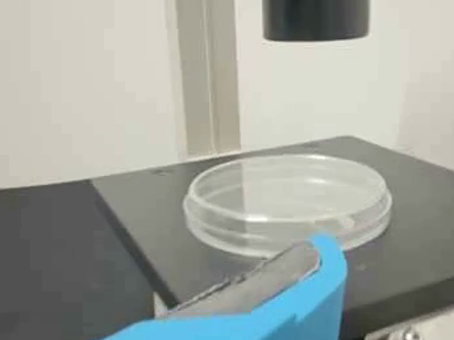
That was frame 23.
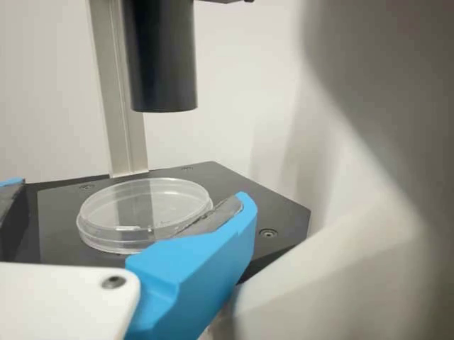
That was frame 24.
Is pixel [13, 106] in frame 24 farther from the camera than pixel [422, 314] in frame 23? yes
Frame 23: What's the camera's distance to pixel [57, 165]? ~0.876 meters
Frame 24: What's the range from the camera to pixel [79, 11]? ~0.695 meters
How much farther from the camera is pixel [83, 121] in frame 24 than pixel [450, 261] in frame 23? 0.572 meters
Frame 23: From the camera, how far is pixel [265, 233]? ~0.222 meters
